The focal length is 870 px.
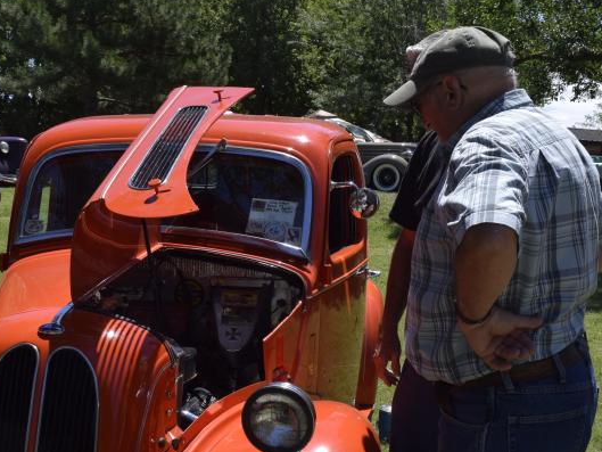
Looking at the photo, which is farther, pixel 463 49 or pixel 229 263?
pixel 229 263

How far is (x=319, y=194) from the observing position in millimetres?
4187

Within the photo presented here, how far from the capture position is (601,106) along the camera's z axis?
53.1 m

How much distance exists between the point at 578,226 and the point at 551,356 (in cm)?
37

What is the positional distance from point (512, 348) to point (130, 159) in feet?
5.70

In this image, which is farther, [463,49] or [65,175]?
[65,175]

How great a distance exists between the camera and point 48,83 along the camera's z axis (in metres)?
26.7

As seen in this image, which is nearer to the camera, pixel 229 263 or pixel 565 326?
pixel 565 326

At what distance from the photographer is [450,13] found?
2109 centimetres

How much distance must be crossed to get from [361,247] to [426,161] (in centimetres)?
142

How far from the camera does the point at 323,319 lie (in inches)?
164

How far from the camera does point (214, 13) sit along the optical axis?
4119 cm

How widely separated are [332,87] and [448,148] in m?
38.4

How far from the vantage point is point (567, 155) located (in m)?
2.44

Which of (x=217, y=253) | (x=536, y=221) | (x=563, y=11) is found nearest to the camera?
(x=536, y=221)

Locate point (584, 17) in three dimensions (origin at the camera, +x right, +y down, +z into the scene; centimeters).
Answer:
(563, -414, 1773)

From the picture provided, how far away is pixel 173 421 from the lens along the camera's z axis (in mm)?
2965

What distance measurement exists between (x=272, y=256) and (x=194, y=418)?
988mm

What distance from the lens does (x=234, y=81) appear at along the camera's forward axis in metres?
40.8

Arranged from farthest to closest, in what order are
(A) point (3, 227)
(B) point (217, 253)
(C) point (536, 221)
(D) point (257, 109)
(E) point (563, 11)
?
(D) point (257, 109) > (E) point (563, 11) > (A) point (3, 227) > (B) point (217, 253) > (C) point (536, 221)

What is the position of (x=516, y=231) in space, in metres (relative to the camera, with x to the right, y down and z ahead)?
(0.53, 0.01, 2.17)

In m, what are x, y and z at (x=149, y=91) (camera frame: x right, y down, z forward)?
(-4.87, -4.32, 27.82)

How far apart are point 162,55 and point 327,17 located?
17.2 metres
